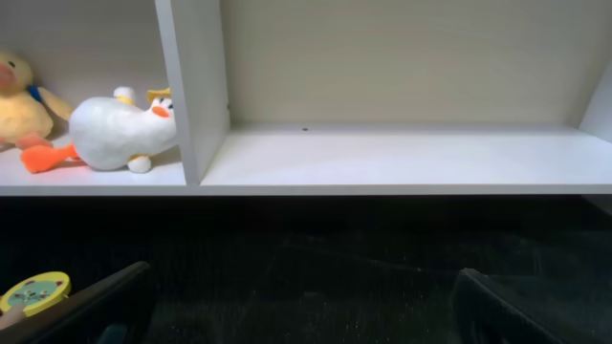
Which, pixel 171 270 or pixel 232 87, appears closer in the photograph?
pixel 171 270

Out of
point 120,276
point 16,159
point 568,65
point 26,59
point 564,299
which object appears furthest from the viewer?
point 568,65

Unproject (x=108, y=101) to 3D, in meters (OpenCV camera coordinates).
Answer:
(-0.202, -0.076, 0.320)

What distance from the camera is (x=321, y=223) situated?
409 millimetres

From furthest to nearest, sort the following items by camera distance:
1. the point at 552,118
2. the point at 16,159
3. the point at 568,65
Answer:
the point at 552,118
the point at 568,65
the point at 16,159

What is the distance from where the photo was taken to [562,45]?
44.2cm

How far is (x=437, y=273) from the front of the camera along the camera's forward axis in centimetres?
32.8

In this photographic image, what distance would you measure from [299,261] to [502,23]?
1.380ft

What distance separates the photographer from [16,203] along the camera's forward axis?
1.477 ft

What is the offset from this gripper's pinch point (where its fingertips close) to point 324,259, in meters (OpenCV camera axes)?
(0.022, 0.063, 0.249)

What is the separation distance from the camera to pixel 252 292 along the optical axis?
0.999 ft

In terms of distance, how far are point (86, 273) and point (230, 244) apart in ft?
0.492

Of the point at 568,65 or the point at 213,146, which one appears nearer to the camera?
the point at 213,146

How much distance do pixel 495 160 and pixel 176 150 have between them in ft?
1.259

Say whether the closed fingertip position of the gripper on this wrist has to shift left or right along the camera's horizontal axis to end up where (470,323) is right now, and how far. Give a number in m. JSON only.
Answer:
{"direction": "right", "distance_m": 0.046}

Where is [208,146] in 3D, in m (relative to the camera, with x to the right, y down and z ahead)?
(-0.107, -0.032, 0.351)

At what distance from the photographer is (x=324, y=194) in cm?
32.1

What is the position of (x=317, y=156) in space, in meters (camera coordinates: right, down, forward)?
(0.016, -0.022, 0.376)

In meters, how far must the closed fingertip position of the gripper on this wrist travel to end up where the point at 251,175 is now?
0.241

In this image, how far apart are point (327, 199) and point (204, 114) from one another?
0.700ft

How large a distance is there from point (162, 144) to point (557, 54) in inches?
21.54

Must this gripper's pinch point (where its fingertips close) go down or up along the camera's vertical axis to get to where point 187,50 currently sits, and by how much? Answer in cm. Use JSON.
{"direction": "up", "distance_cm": 14.9}

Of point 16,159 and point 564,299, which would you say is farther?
point 16,159

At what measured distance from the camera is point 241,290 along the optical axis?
0.308 metres

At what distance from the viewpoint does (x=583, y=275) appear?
0.327 m

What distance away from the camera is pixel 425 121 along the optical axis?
49.4 centimetres

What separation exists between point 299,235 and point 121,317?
311 millimetres
